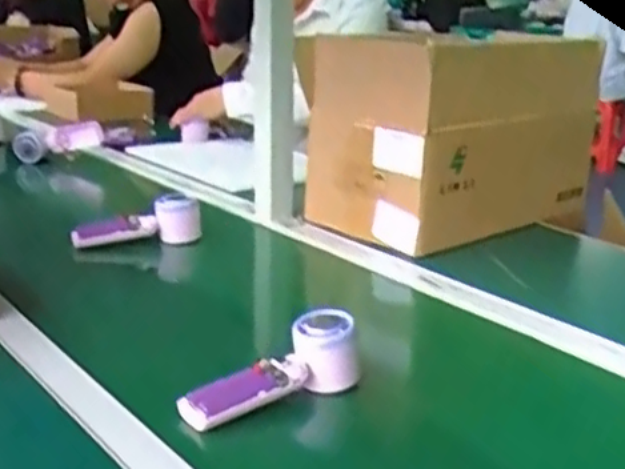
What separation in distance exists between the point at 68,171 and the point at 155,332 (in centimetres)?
52.3

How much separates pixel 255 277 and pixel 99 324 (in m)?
0.240

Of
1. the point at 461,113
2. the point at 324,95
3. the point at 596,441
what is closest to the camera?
the point at 596,441

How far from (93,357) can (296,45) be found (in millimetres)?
512

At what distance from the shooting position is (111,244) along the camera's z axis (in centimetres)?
112.1

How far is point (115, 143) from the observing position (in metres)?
1.677

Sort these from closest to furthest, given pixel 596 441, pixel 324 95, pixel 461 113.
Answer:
1. pixel 596 441
2. pixel 461 113
3. pixel 324 95

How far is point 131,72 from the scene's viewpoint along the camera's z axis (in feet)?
7.017

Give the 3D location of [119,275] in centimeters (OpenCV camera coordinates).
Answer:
(-25.8, 5.4, 116.5)

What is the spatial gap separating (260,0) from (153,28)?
1176 millimetres

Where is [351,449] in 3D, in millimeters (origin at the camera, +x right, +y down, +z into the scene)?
(34, 189, 762)

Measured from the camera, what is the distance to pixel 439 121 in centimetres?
104.2

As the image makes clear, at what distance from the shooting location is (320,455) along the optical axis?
0.749 metres

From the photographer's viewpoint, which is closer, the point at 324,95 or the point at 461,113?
the point at 461,113

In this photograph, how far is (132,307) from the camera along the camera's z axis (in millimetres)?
1204

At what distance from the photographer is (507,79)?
1.116 m

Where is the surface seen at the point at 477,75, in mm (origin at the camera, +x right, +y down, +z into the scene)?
(206, -199, 1077)

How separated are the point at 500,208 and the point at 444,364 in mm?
274

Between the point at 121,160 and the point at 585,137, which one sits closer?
the point at 585,137

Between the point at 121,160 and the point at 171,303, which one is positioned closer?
the point at 171,303

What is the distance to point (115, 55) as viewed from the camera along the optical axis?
2145 mm

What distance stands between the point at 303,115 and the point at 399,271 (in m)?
0.274

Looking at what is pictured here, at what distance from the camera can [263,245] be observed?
1.271 meters
